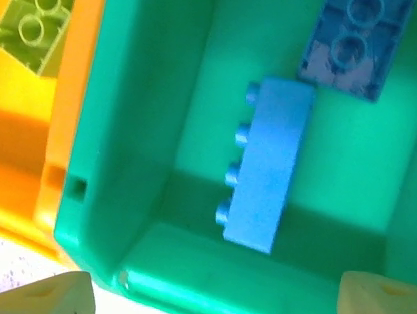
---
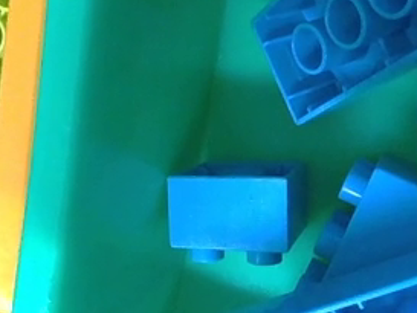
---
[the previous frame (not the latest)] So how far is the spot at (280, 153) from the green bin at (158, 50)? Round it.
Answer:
roughly 6 cm
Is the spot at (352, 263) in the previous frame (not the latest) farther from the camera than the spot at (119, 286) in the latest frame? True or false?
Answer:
true
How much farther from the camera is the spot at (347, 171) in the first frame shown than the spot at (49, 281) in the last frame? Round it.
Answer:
5 cm
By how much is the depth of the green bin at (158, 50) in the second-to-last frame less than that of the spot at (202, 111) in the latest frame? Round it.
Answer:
5 cm
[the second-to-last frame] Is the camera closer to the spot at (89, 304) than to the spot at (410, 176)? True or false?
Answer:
true
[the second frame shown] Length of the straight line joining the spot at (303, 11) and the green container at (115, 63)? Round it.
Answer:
roughly 6 cm
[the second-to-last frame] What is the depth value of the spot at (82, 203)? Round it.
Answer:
roughly 11 cm
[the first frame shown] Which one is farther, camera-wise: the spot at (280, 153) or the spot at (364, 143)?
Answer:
the spot at (364, 143)
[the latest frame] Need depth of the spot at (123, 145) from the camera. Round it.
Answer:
roughly 13 cm
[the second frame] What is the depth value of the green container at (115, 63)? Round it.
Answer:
roughly 12 cm
